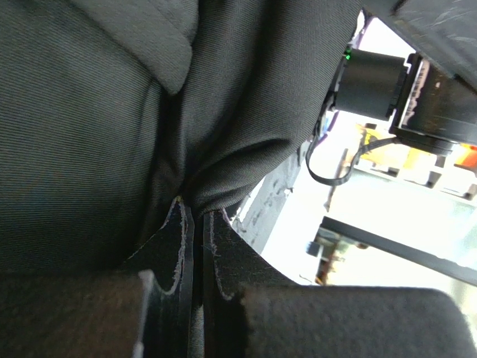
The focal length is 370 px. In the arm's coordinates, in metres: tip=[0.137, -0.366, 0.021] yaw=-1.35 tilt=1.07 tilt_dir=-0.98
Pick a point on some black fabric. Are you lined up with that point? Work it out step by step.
Black fabric: at (5, 122)
Where the gripper would land, going straight down: (174, 196)
Offset right in the image ≈ -0.061 m
Offset up in the image ≈ 0.059 m
Image right, in the arm's axes = (cos(yaw), sin(yaw)) = (cos(-1.35), sin(-1.35)) = (0.219, -0.976)
Image up, in the arm's axes = (-sin(yaw), cos(yaw)) = (0.976, 0.219)
Move = offset right × image right + offset up × image up = -0.061 × (0.219, -0.976) + 0.059 × (0.976, 0.219) = (0.044, 0.072) m
New position = tip + move = (0.137, -0.366) + (0.044, 0.072) = (0.181, -0.294) m
Length of the move = √(0.044² + 0.072²) = 0.084 m
Lined up (within 0.02 m)? 0.084 ≥ 0.02, so no
